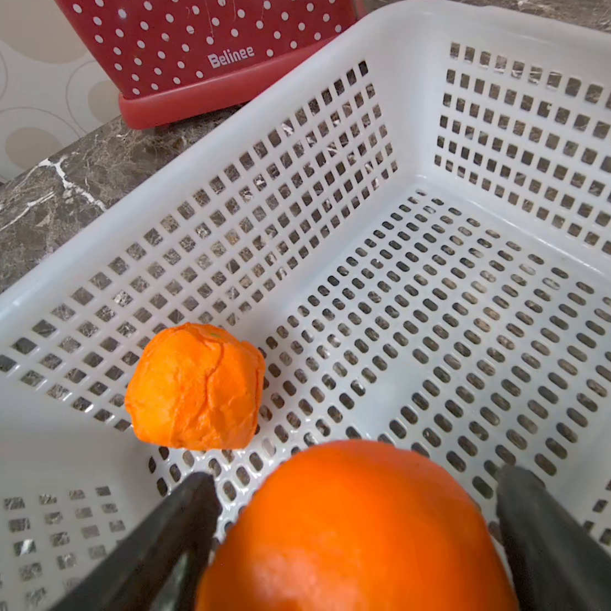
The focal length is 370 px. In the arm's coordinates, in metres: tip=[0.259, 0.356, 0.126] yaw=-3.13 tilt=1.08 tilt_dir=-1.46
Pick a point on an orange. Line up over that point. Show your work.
Orange: pixel (193, 396)
Going straight down, the gripper lands at: (399, 519)
Error right in the picture ≈ -0.087 m
Error up in the picture ≈ 0.043 m
Picture right, in the arm's axes = (cos(yaw), sin(yaw)) = (cos(-3.13), sin(-3.13)) = (-1.000, -0.012)
Picture up, in the arm's axes = (-sin(yaw), cos(yaw)) = (0.012, -1.000)
Move = error right × picture right + error up × picture up = -0.087 × (-1.000, -0.012) + 0.043 × (0.012, -1.000) = (0.088, -0.042) m
New position = tip + move = (0.259, 0.356) + (0.088, -0.042) = (0.347, 0.314) m
Distance to move = √(0.088² + (-0.042)²) = 0.098 m
Lined up to begin with (within 0.02 m)? 0.098 ≥ 0.02, so no
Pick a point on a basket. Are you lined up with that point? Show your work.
Basket: pixel (531, 235)
Going straight down, the gripper lands at: (399, 519)
Error right in the picture ≈ 0.098 m
Error up in the picture ≈ 0.150 m
Picture right, in the arm's axes = (cos(yaw), sin(yaw)) = (cos(-3.13), sin(-3.13)) = (-1.000, -0.012)
Picture up, in the arm's axes = (-sin(yaw), cos(yaw)) = (0.012, -1.000)
Move = error right × picture right + error up × picture up = 0.098 × (-1.000, -0.012) + 0.150 × (0.012, -1.000) = (-0.096, -0.151) m
New position = tip + move = (0.259, 0.356) + (-0.096, -0.151) = (0.163, 0.205) m
Distance to move = √((-0.096)² + (-0.151)²) = 0.179 m
Lined up (within 0.02 m)? 0.179 ≥ 0.02, so no
